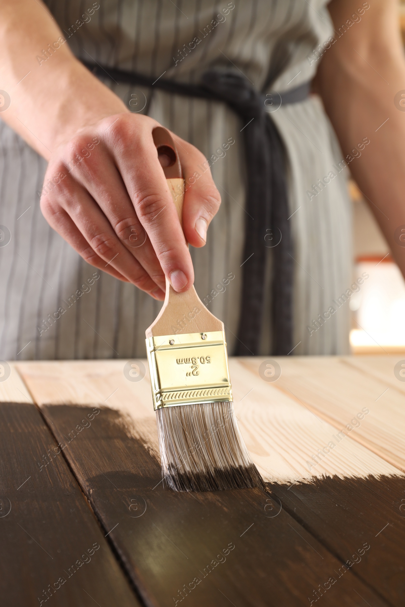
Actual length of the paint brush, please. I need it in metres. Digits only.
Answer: 0.225
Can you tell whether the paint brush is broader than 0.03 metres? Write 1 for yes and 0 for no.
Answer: 1
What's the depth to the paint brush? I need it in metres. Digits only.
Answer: 0.496
